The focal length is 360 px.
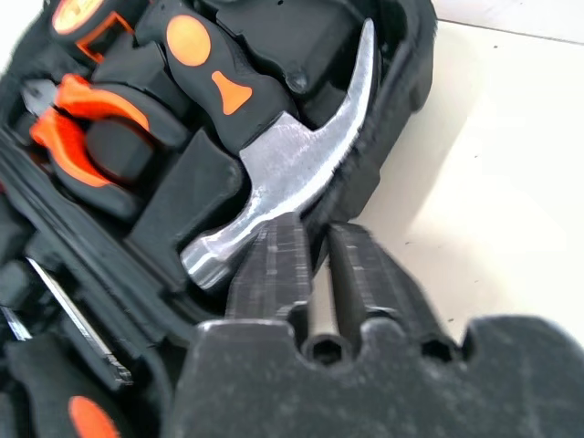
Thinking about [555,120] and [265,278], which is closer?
[265,278]

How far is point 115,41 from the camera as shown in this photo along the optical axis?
191 millimetres

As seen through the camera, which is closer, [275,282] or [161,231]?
[275,282]

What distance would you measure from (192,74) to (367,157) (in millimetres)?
83

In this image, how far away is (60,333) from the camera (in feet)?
0.483

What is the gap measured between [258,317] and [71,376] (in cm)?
11.3

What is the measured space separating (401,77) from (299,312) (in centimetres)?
8.0

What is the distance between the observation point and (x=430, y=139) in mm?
133

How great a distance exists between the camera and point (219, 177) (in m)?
0.133

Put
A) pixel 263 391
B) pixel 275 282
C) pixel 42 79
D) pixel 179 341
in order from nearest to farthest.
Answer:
1. pixel 263 391
2. pixel 275 282
3. pixel 179 341
4. pixel 42 79

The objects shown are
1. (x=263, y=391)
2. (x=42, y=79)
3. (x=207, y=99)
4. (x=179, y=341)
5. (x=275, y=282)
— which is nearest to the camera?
(x=263, y=391)

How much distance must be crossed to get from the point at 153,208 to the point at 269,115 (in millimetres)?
57

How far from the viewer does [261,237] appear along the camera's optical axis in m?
0.093

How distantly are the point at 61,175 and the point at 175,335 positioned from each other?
0.316 feet

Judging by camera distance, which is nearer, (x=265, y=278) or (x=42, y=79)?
(x=265, y=278)

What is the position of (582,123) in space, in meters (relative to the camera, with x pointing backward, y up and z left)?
(-0.117, 0.031, -0.098)

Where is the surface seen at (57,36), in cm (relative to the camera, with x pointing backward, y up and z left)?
(-19.2, 9.8, 12.5)

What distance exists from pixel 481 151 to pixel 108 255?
0.142 m

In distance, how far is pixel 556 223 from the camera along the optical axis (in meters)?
0.112

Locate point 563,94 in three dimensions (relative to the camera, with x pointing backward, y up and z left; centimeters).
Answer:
(-12.2, 4.2, -9.5)

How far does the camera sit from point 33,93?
19.9 centimetres

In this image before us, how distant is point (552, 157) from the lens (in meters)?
0.118

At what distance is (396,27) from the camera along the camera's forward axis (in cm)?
11.4
